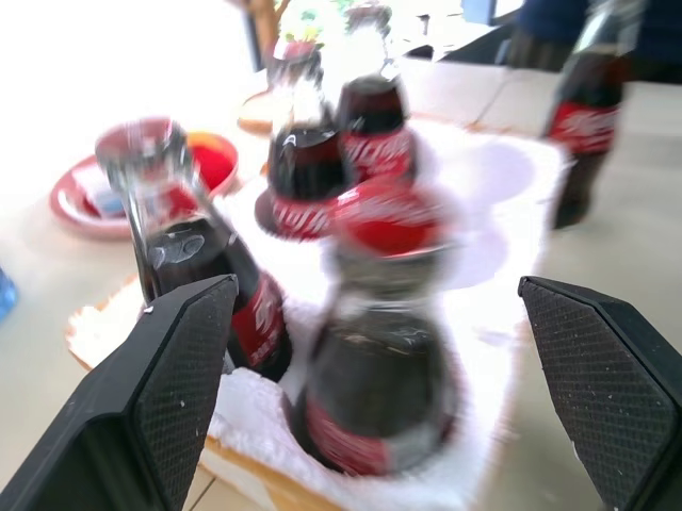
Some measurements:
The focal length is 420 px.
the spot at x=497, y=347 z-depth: 17.0 cm
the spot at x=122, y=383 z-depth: 5.9 cm
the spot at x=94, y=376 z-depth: 6.1 cm
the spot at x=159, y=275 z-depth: 16.0 cm
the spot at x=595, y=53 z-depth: 28.6 cm
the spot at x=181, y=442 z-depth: 6.9 cm
